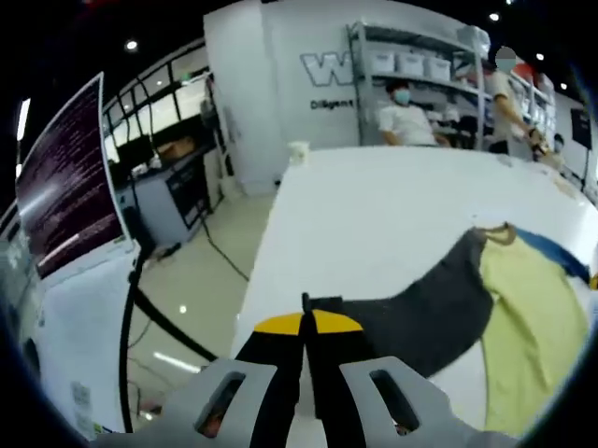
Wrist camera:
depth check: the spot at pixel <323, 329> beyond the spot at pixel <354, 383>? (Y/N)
Y.
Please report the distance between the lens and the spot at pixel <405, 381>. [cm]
5 centimeters from the camera.
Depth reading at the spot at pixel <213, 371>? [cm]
The spot at pixel <213, 371> sits about 5 centimeters away.
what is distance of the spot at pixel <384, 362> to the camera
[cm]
Its depth is about 6 centimeters.
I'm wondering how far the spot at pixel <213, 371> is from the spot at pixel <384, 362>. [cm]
About 6 centimeters apart.
